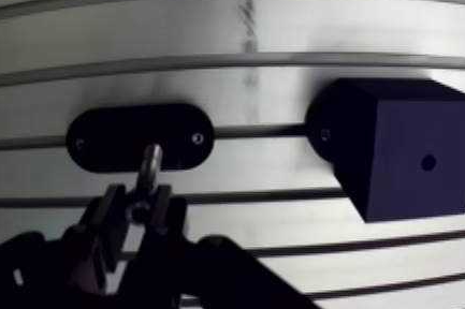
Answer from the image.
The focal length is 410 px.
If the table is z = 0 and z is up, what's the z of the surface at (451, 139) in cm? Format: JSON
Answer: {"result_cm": 7.0}
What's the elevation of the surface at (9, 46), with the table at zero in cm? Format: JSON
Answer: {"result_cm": 0.0}
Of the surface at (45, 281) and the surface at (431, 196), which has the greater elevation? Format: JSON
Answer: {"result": "surface at (45, 281)"}
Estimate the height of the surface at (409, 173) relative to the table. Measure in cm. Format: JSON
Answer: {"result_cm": 7.0}
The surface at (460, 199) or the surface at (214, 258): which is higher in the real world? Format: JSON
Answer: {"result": "surface at (214, 258)"}
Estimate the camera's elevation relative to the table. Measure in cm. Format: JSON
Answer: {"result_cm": 27.3}
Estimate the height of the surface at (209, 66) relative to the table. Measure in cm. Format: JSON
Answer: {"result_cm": 0.0}
